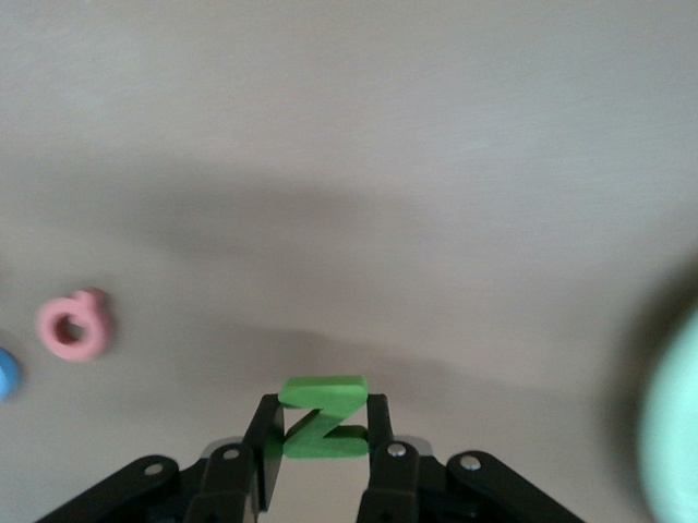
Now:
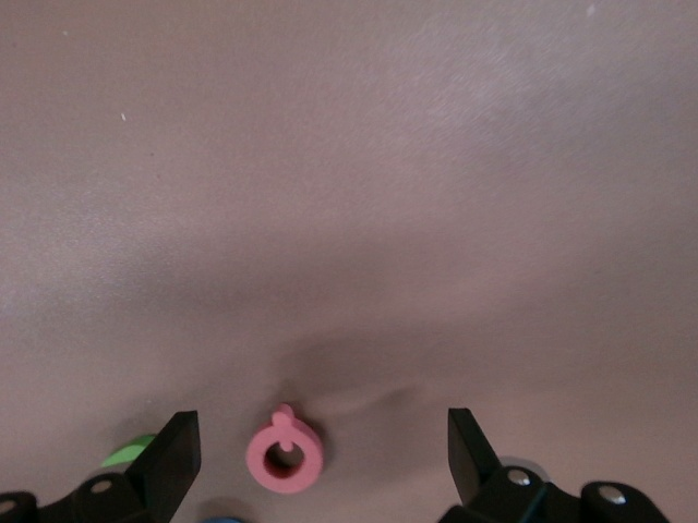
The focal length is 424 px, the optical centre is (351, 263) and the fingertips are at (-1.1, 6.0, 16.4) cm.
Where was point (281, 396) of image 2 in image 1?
[98, 283]
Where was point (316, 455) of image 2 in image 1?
[101, 342]
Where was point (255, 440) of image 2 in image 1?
[53, 302]
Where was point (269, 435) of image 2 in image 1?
[69, 305]
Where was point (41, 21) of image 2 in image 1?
out of view
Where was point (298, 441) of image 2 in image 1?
[90, 323]
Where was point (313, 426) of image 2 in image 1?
[111, 319]
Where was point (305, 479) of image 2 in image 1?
[81, 355]
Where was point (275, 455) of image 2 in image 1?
[65, 322]
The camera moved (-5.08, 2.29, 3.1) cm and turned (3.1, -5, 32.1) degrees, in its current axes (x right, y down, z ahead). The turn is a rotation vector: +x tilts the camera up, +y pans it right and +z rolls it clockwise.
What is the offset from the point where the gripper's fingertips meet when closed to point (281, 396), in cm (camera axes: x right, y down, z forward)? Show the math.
Same point in image 1: (98, 283)
Lens distortion: small
Without the rotation = (98, 283) rotated by (-3.1, 5, -32.1) degrees = (194, 421)
Disparity in x = 194 - 281 = -87 px
Pixels from centre = 194 - 351 = -157 px
Depth = (focal length * move right - pixels from centre * move ahead) / disparity = (424 * (-5.08) - (-157) * 3.1) / (-87) = (-2153.92 - (-486.7)) / (-87) = -1667.22 / (-87) = 19.2 cm
Right of the camera = (x - centre x) * depth / focal length = (281 - 351) * 19.2 / 424 = -3.2 cm
Down from the camera = (y - centre y) * depth / focal length = (396 - 263) * 19.2 / 424 = 6.0 cm
From the fingertips = (right, down, depth) - fingertips = (-3.2, 6.0, 19.2) - (-1.1, 6.0, 16.4) = (-2.1, 0.0, 2.8) cm
Would closing now pinch that exact spot? no
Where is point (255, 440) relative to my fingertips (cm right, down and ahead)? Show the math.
Same point in image 1: (53, 302)
Lens distortion: small
Without the rotation = (53, 302) rotated by (-3.1, 5, -32.1) degrees = (168, 459)
Disparity in x = 168 - 255 = -87 px
Pixels from centre = 168 - 351 = -183 px
Depth = (focal length * move right - pixels from centre * move ahead) / disparity = (424 * (-5.08) - (-183) * 3.1) / (-87) = (-2153.92 - (-567.3)) / (-87) = -1586.62 / (-87) = 18.2 cm
Right of the camera = (x - centre x) * depth / focal length = (255 - 351) * 18.2 / 424 = -4.1 cm
Down from the camera = (y - centre y) * depth / focal length = (440 - 263) * 18.2 / 424 = 7.6 cm
From the fingertips = (right, down, depth) - fingertips = (-4.1, 7.6, 18.2) - (-1.1, 6.0, 16.4) = (-3.0, 1.6, 1.8) cm
Would closing now pinch that exact spot? no
